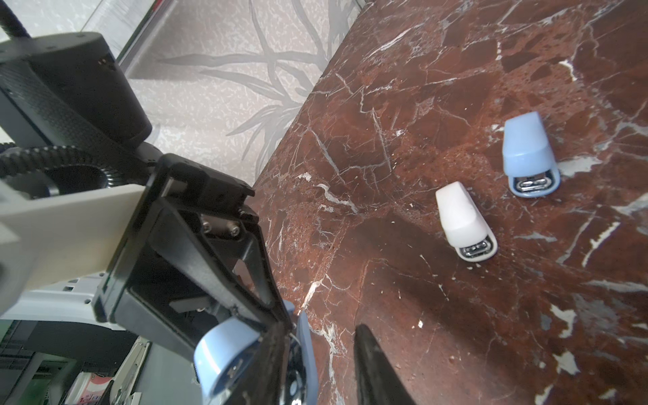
[request] Which way to the blue stapler located at (532,172) from the tool tip, left or right?
[reply] right
[request] How much more must the gripper move forward for its fingers to be level with the blue stapler located at (532,172) in centimetres?
[reply] 8.6 centimetres
